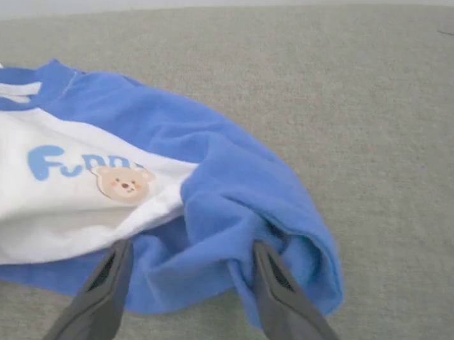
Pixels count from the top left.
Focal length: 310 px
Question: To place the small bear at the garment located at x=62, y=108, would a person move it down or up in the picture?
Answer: up

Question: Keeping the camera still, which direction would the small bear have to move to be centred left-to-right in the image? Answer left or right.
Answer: right

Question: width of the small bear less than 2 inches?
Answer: yes

